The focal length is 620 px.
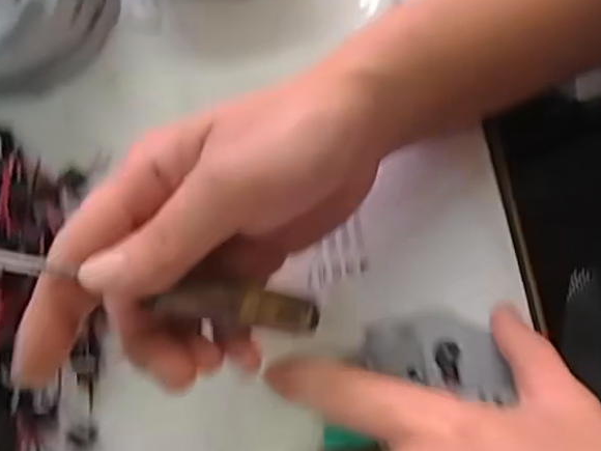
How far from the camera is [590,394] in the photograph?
22.8cm

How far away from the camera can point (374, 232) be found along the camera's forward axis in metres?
0.310

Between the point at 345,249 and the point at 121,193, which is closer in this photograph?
the point at 121,193

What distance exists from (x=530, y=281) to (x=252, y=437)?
150 millimetres

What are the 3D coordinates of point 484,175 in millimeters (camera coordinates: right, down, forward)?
(94, -25, 299)

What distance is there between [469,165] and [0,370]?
23.1 centimetres

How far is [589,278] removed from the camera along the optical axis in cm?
37.6

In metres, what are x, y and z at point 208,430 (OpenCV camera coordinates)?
(-0.039, 0.095, 0.299)

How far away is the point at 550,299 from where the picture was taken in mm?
383

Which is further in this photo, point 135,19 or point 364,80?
point 135,19

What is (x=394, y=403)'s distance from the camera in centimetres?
22.1

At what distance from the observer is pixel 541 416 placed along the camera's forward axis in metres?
0.216

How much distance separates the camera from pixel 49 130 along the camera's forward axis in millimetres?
348

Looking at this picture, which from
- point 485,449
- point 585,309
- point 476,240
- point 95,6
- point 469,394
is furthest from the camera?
point 585,309

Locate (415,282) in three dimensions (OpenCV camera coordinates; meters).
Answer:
(0.059, 0.028, 0.303)

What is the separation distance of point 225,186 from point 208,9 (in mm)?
163

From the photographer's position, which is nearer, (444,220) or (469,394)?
(469,394)

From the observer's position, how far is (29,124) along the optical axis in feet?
1.143

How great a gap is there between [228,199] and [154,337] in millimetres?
62

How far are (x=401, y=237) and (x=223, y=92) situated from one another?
127 millimetres

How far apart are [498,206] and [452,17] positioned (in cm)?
9.4

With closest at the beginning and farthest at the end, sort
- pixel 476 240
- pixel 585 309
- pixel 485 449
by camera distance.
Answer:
1. pixel 485 449
2. pixel 476 240
3. pixel 585 309

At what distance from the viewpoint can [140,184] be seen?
235 millimetres
